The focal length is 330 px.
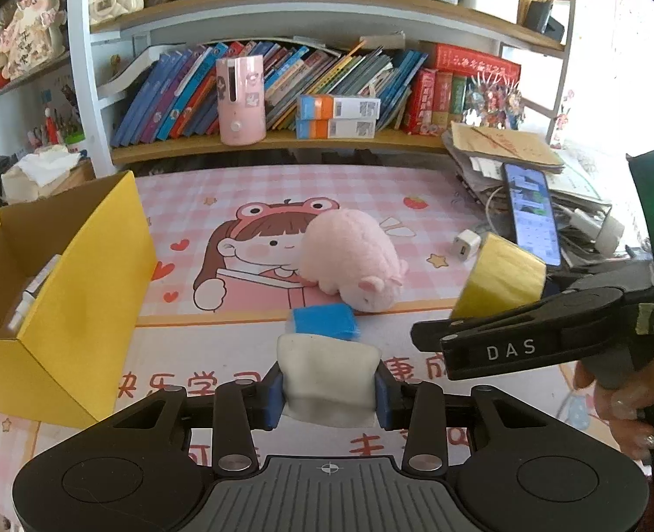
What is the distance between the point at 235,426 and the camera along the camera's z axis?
0.233 ft

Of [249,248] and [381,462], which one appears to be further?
[249,248]

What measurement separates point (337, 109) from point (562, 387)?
1.767 feet

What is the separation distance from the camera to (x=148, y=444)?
0.06 metres

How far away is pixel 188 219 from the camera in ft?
1.40

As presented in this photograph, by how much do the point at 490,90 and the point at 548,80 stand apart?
185 mm

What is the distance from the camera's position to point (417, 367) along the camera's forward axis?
0.26 m

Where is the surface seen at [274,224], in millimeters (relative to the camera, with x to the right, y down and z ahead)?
(-68, -54, 417)

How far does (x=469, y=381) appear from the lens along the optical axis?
244 millimetres

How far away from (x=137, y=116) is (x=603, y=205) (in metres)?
0.90

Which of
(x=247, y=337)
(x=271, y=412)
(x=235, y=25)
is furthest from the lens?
(x=235, y=25)

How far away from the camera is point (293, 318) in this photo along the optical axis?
0.968ft

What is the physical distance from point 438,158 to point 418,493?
68.2 cm

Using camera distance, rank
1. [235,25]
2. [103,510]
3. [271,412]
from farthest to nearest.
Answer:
[235,25] → [271,412] → [103,510]

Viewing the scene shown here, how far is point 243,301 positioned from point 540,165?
45.5 cm

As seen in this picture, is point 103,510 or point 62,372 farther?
point 62,372

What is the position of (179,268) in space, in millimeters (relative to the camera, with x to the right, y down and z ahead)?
(-168, 1, 345)

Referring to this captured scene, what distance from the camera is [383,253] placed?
27.3 centimetres

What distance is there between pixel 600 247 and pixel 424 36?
638 mm

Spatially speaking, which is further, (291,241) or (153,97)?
(153,97)

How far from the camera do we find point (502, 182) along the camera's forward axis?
41.1cm

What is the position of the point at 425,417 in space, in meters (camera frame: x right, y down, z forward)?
(0.026, 0.039, 0.075)

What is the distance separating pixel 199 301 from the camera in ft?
1.01
